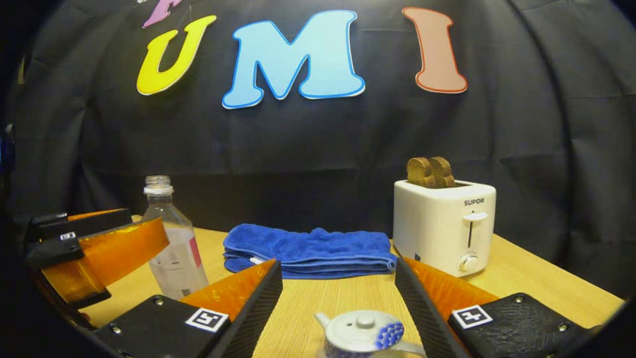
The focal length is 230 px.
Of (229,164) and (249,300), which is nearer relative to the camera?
(249,300)

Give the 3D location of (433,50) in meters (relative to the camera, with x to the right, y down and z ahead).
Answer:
(0.288, -0.364, 0.437)

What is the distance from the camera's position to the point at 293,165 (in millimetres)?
485

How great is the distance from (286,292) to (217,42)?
2.220ft

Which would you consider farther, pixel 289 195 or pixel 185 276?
pixel 289 195

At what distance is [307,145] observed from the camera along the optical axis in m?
0.477

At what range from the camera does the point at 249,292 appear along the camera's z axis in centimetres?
10.2

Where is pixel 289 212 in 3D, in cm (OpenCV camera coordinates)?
(-6.3, 8.6, 50.2)

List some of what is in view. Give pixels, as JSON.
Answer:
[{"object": "wooden table", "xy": [541, 292]}, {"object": "teapot", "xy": [366, 344]}]

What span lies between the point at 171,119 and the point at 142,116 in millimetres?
148

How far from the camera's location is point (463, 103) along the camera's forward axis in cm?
44.6

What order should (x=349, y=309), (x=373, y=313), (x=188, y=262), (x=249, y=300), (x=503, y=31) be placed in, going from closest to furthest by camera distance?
(x=249, y=300) → (x=373, y=313) → (x=188, y=262) → (x=349, y=309) → (x=503, y=31)

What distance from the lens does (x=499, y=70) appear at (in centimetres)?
40.5

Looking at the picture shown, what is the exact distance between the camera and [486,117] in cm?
44.1

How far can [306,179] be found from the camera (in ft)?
1.600

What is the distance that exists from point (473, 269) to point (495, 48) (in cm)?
65.0

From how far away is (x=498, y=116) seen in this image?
42.8cm

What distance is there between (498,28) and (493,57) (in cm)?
13.6
